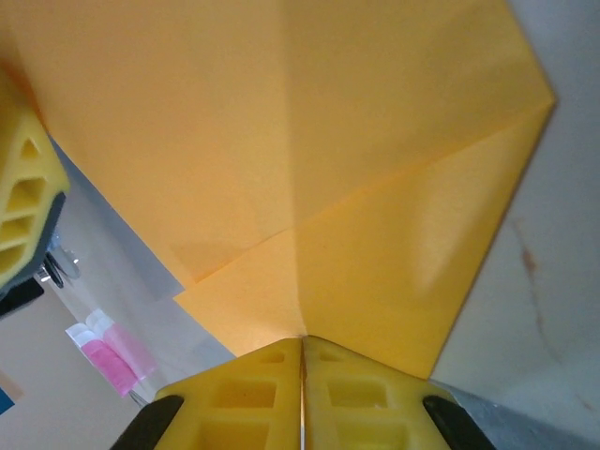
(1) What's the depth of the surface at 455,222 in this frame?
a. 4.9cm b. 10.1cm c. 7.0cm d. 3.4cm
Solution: a. 4.9cm
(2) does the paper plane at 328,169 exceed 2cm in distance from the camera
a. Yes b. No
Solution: a. Yes
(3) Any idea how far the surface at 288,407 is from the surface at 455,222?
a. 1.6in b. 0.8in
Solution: a. 1.6in
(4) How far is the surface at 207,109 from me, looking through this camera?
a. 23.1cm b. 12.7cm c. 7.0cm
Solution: c. 7.0cm
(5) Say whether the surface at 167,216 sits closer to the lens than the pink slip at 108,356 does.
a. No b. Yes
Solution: b. Yes
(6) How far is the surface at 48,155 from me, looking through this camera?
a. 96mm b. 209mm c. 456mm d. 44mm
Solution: a. 96mm
